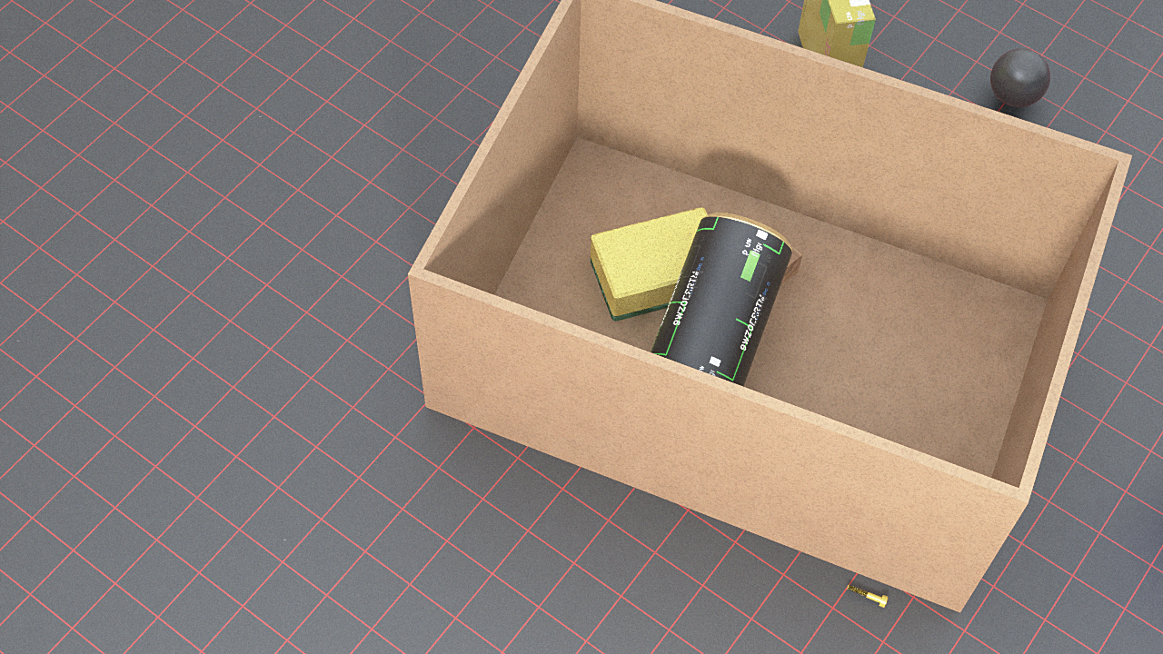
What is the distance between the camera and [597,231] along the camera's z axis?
46.63 inches

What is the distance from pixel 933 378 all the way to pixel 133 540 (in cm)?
55.2

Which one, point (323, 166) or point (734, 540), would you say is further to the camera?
point (323, 166)

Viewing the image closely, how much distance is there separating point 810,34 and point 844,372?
287 mm

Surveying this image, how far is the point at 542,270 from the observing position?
116.6 centimetres

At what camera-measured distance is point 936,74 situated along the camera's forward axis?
4.164 feet

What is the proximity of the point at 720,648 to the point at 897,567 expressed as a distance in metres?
0.123

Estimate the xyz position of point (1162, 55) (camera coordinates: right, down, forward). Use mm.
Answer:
(461, -215, 1284)

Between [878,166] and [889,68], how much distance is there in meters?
0.184

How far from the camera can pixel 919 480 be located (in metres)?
0.925

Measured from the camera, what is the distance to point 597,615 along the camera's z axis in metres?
1.037

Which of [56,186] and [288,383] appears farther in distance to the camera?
[56,186]

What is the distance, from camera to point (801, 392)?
1.119 meters

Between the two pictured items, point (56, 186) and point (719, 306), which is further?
point (56, 186)

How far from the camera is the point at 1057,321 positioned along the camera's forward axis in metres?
1.034

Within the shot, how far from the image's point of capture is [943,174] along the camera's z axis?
1.096 meters

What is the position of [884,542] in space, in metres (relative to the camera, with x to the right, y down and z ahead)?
(0.188, 0.134, 1.005)
